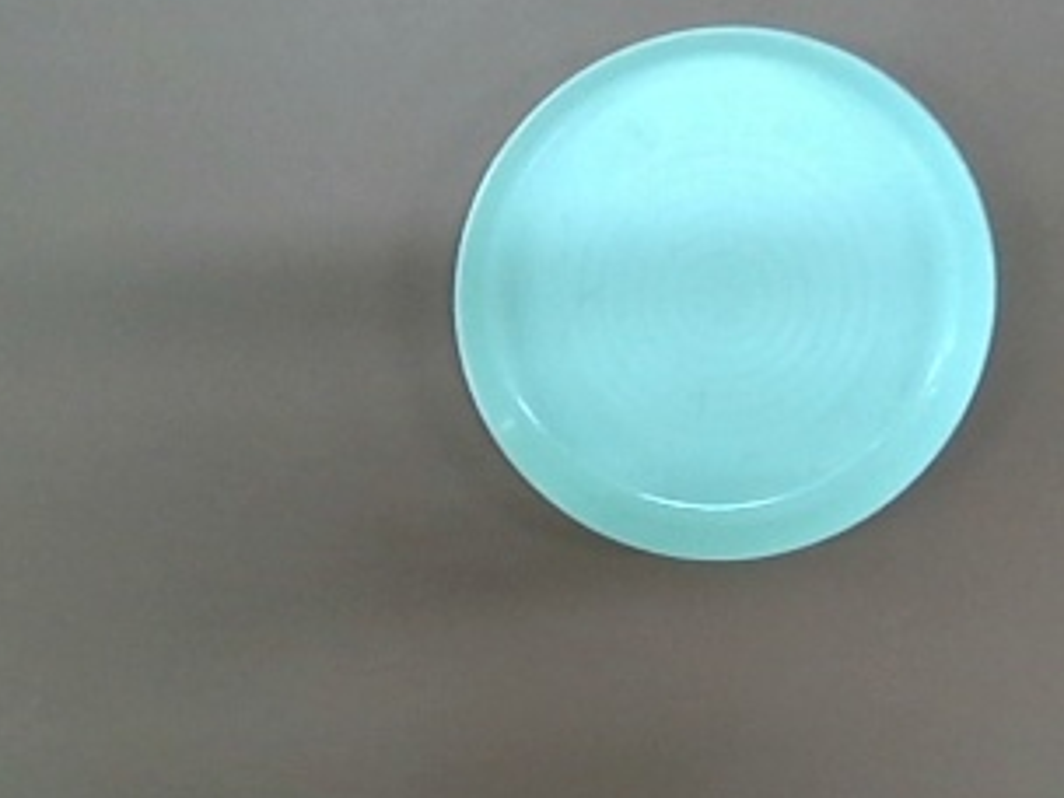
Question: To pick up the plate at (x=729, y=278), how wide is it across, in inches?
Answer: For the plate at (x=729, y=278), the width is 7 inches.

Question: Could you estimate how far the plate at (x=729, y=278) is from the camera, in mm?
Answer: The range from the camera to the plate at (x=729, y=278) is 471 millimetres.

